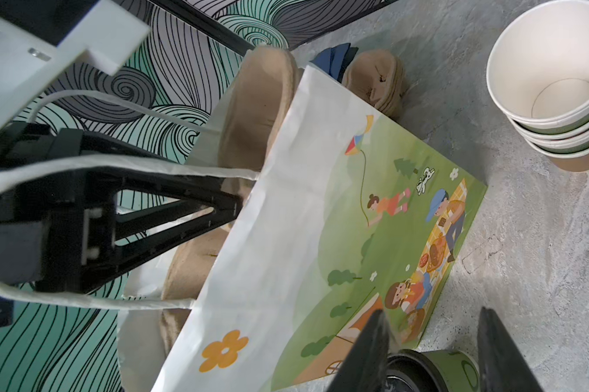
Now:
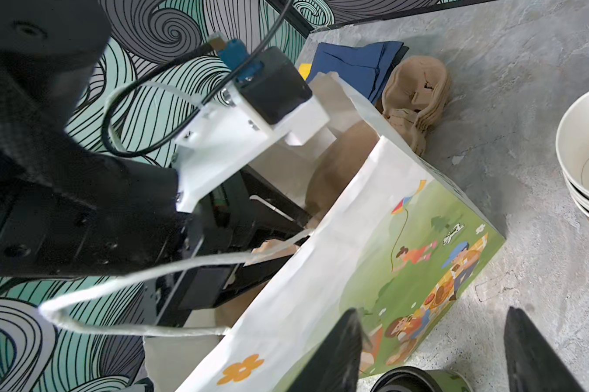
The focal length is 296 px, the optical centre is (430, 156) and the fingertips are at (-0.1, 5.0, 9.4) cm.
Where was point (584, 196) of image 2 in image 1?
[532, 131]
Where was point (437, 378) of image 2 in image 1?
[435, 359]
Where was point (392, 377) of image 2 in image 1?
[390, 361]
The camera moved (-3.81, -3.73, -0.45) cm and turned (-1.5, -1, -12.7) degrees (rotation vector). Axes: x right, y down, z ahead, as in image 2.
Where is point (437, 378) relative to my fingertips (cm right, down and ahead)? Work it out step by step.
Same point in image 1: (435, 359)
Lens distortion: small
Corrected for the turn = (435, 359) rotated by (1.5, 1, 12.7) degrees = (397, 344)
Parallax in x = 397 - 437 = -40 px
Pixels from centre = 397 - 430 = -33 px
Depth = (focal length * move right - pixels from centre * move ahead) / parallax = (296 * (-3.81) - (-33) * (-0.45)) / (-40) = (-1127.76 - 14.85) / (-40) = -1142.61 / (-40) = 28.6 cm
Right of the camera: about 0.6 cm
Down from the camera: about 20.2 cm
Offset = (right, down, depth) - fingertips = (0.6, 20.2, 28.6) - (-0.1, 5.0, 9.4) = (0.7, 15.2, 19.2) cm
Between the fingers? no
